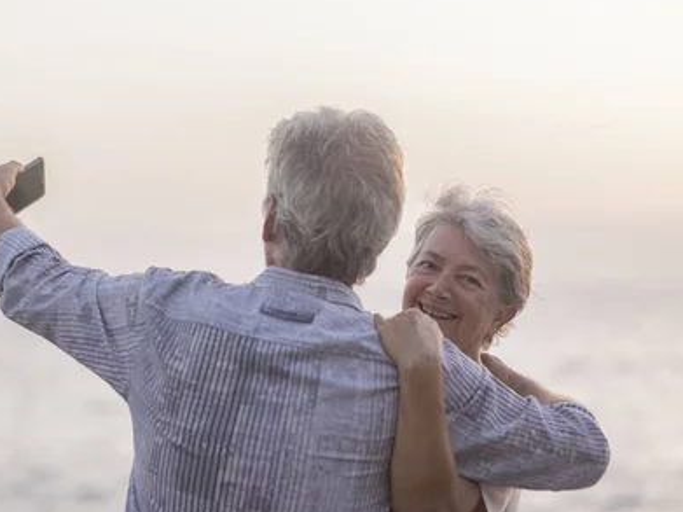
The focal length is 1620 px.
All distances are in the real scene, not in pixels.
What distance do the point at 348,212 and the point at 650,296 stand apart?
4644 centimetres

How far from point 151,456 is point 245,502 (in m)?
0.19

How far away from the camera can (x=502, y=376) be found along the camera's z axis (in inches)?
126

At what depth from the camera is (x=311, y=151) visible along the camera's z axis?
2.59 m

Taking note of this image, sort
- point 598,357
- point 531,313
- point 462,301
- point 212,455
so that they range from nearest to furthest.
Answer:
point 212,455 → point 462,301 → point 598,357 → point 531,313

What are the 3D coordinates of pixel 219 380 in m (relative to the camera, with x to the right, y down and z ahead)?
(-0.19, 0.20, 2.55)

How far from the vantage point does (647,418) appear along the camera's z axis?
19387mm

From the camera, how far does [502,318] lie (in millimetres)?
3216

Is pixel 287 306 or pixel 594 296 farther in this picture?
pixel 594 296

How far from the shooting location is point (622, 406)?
67.6 ft

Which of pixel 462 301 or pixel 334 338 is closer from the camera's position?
pixel 334 338

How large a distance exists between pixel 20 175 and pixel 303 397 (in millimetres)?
759

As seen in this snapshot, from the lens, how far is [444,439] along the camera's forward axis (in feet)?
8.44

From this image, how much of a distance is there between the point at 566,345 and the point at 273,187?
92.1 ft

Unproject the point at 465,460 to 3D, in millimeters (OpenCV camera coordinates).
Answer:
(204, 335, 2655)

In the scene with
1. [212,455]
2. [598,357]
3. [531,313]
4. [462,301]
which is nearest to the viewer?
[212,455]

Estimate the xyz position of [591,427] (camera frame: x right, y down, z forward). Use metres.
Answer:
(0.42, 0.29, 2.74)

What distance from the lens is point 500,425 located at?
2.64 meters

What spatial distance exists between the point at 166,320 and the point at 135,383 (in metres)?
0.13

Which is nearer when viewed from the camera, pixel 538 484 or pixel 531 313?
pixel 538 484

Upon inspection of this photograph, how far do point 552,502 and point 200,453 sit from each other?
10.9m

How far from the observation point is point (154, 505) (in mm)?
2601

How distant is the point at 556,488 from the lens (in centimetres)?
269
